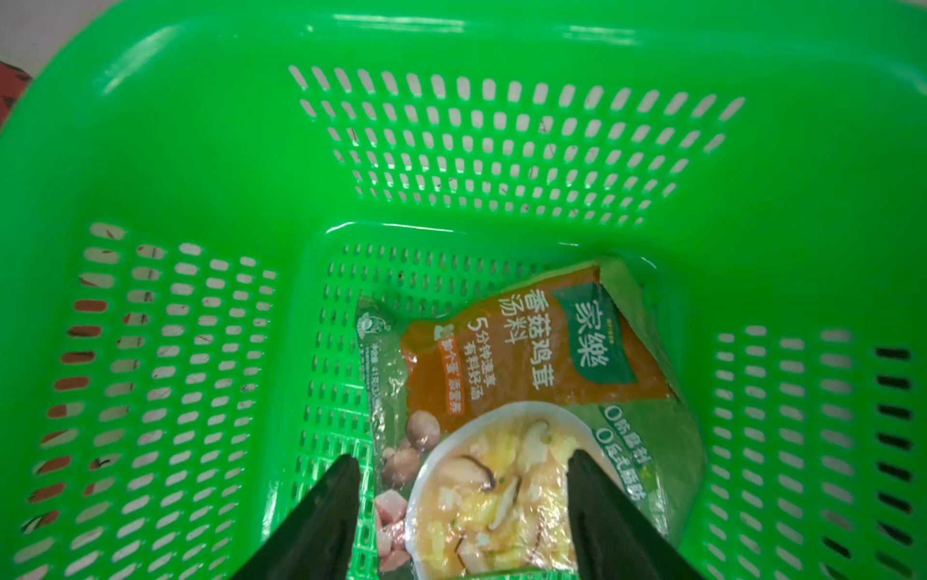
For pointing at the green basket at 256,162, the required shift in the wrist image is up.
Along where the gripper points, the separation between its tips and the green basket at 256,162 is 6.4 centimeters.
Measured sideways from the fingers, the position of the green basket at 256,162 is 7.7 centimeters left.
